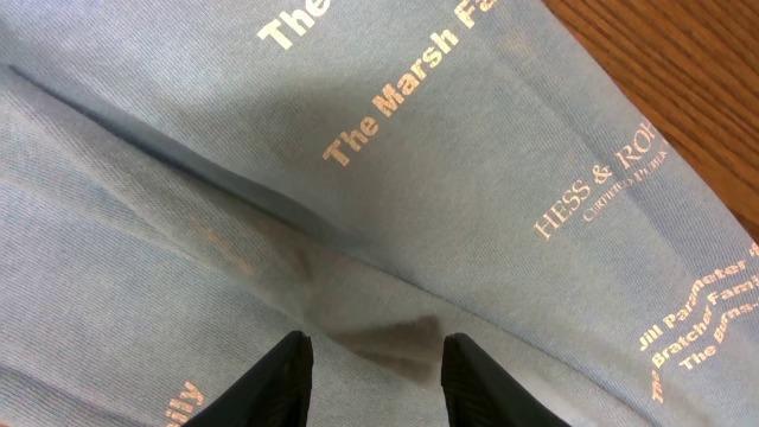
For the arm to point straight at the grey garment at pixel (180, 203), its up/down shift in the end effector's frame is 1.2 inches up.
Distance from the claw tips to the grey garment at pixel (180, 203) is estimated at 2.6 inches.
